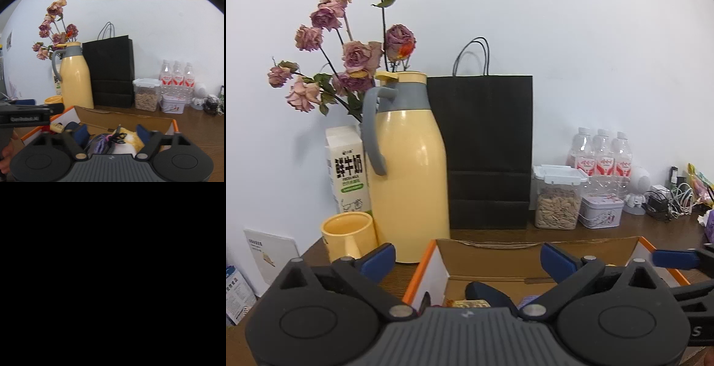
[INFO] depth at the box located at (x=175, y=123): 21 cm
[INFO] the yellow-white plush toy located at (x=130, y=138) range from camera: 20 cm
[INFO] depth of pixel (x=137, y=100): 45 cm
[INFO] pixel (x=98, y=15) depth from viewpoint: 46 cm
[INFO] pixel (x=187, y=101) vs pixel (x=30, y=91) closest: pixel (x=187, y=101)
